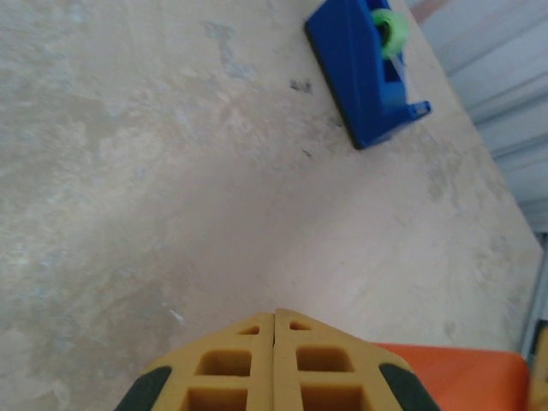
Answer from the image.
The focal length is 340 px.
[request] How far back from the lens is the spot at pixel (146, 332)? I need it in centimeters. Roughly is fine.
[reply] Around 20 cm
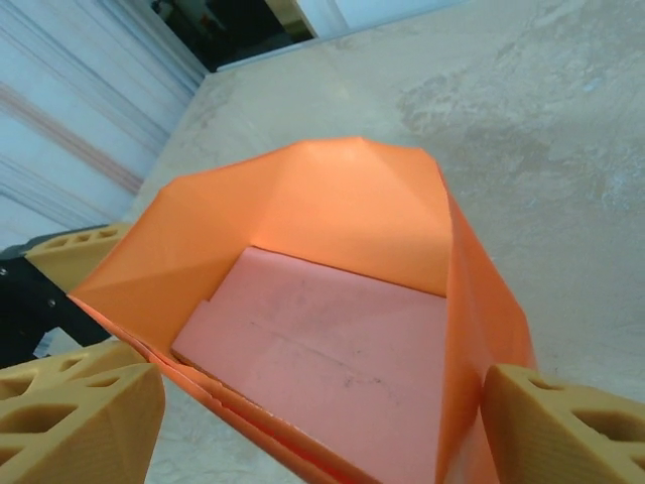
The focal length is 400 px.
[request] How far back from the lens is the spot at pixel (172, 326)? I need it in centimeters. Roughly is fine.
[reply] Around 20 cm
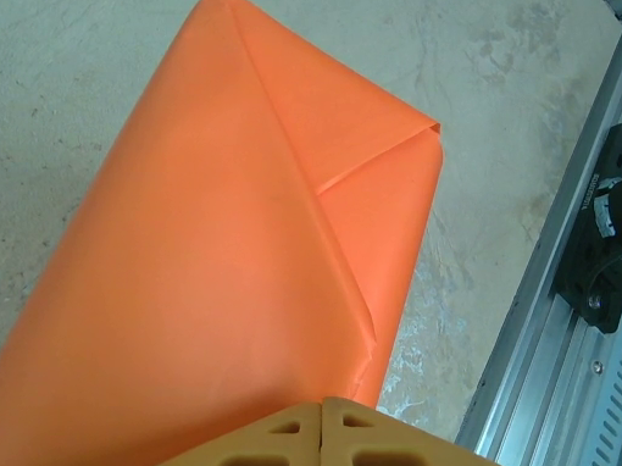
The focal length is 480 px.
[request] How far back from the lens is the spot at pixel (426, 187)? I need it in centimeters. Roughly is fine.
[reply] Around 12 cm
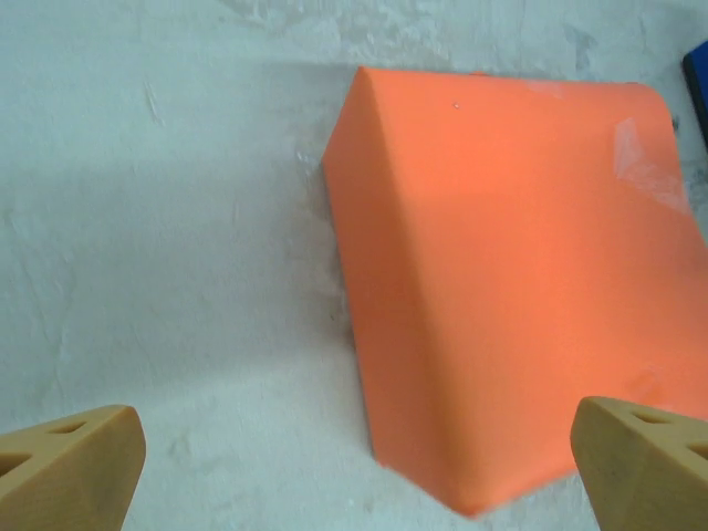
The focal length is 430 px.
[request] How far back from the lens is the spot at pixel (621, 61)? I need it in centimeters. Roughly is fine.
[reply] Around 33 cm
